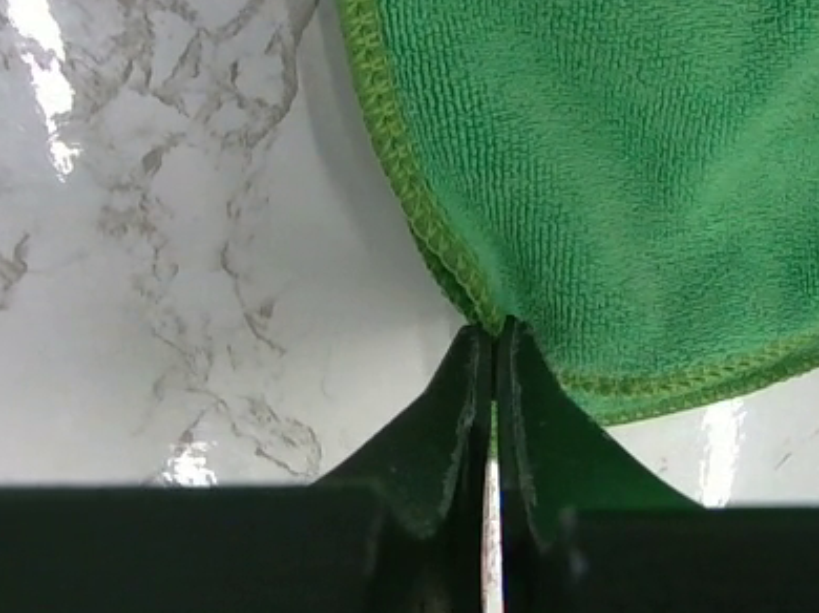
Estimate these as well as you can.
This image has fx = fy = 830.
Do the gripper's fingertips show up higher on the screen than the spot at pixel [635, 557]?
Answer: Yes.
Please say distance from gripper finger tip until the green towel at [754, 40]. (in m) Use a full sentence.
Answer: The green towel at [754, 40] lies roughly 0.070 m from the fingertips.
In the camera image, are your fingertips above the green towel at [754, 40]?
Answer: No.
